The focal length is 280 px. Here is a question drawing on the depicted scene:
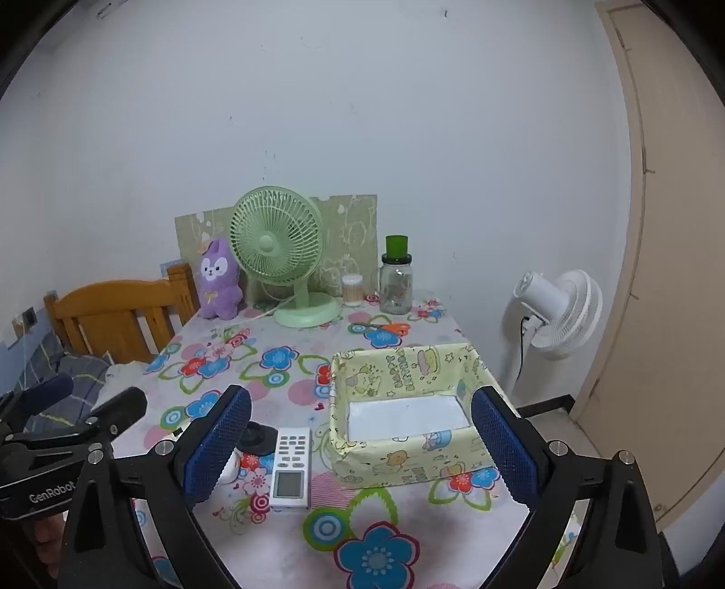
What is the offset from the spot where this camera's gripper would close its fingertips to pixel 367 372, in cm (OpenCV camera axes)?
(0.8, 4.7, 24.5)

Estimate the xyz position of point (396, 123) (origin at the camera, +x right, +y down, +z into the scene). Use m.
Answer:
(0.093, -0.484, 0.603)

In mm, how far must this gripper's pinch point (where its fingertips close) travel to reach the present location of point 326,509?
226

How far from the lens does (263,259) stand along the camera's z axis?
0.530 m

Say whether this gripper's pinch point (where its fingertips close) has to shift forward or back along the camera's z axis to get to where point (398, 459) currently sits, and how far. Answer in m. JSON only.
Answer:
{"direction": "forward", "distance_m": 0.109}

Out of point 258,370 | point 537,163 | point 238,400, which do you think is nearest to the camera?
point 238,400

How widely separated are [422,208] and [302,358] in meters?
0.495

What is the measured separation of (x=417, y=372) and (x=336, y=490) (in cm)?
19.3

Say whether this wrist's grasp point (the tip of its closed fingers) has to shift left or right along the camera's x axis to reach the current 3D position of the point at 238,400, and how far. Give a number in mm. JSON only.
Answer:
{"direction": "left", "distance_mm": 49}

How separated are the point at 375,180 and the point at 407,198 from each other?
9.7 cm

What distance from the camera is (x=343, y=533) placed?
224 millimetres

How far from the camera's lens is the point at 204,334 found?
2.017 feet

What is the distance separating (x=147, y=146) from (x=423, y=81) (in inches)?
32.20

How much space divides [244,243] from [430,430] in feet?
1.564

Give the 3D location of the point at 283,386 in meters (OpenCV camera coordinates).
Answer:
(-0.129, 0.129, 0.450)

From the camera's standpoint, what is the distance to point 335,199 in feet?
2.261

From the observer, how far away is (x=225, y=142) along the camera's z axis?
0.587 meters

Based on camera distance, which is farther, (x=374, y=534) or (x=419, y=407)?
(x=419, y=407)

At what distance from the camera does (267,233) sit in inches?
19.73

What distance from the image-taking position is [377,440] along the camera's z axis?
0.236 m

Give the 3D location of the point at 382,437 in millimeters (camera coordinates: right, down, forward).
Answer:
(29, 167, 341)

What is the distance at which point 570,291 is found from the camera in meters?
0.637

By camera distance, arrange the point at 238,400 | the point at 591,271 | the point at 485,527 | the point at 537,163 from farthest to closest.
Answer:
the point at 591,271 → the point at 537,163 → the point at 485,527 → the point at 238,400

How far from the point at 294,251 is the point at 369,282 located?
1.018 feet

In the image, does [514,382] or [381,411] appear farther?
[514,382]

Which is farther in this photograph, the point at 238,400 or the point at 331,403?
the point at 331,403

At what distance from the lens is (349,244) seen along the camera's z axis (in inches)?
29.23
